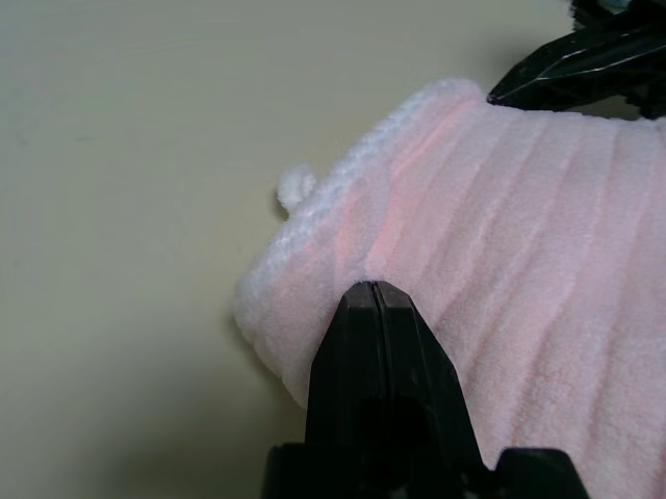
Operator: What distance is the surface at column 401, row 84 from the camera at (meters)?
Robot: 0.24
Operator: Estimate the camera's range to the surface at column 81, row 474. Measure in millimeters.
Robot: 114
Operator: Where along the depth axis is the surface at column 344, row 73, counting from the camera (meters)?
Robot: 0.24
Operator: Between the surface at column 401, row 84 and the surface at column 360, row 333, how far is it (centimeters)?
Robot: 17
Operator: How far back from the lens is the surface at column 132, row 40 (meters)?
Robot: 0.25
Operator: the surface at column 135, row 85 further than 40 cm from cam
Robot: nope
